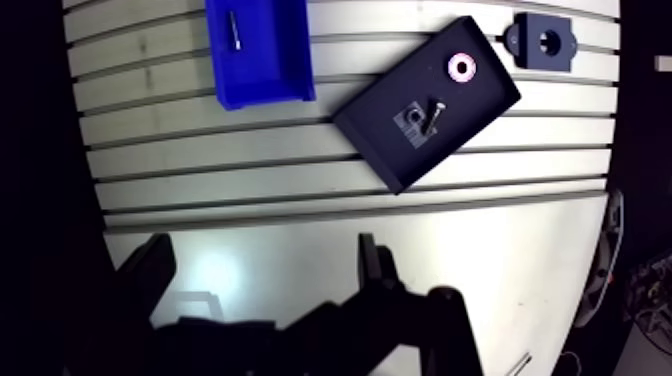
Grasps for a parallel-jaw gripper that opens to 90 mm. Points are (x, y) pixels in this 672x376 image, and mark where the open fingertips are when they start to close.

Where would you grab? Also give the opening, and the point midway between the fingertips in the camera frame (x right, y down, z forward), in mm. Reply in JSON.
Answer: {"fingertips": [[456, 90], [461, 44]], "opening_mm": 60, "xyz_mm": [158, -162, 437]}

